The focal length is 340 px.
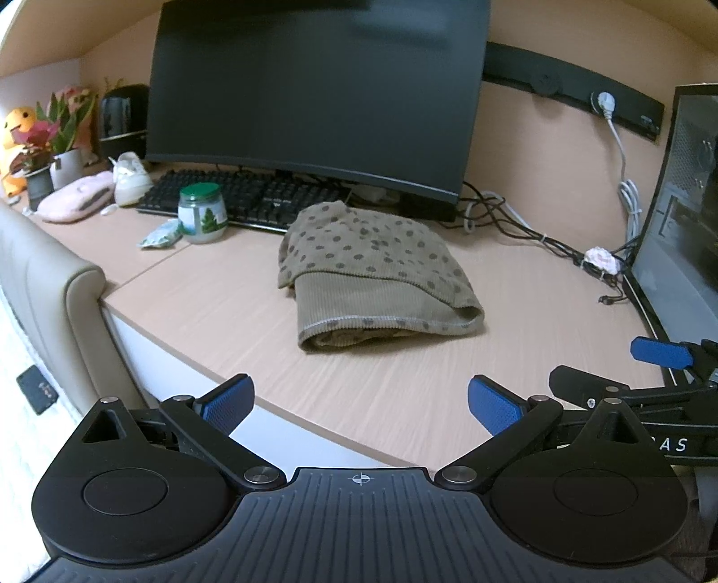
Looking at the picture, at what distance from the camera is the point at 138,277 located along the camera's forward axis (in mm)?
379

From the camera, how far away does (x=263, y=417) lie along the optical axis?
273mm

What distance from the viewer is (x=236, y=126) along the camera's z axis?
1.692 feet

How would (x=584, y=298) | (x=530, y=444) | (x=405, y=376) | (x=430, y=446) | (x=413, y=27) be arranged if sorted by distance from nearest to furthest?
1. (x=530, y=444)
2. (x=430, y=446)
3. (x=405, y=376)
4. (x=413, y=27)
5. (x=584, y=298)

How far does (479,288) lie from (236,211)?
1.291 feet

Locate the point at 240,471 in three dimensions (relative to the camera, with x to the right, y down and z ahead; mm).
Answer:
(-26, 36, 61)

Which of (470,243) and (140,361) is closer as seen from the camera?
(140,361)

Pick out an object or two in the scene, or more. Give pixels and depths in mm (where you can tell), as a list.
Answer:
- large dark curved monitor (314, 90): 445 mm
- black keyboard (238, 197): 528 mm
- folded garment (377, 278): 327 mm
- pale wood-grain desk (404, 395): 280 mm
- green-lidded glass jar (202, 213)

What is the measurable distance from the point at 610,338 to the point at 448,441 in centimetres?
31.0

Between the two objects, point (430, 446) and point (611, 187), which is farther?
point (611, 187)

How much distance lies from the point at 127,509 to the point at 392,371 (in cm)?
27.2

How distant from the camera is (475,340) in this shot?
1.147 feet

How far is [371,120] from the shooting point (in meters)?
0.44

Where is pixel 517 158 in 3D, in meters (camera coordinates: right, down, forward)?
(0.297, -0.272, 0.550)

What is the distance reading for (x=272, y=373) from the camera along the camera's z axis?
0.932 ft

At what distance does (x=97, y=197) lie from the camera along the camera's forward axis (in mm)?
543

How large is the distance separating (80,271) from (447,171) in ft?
1.65

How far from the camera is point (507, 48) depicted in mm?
436
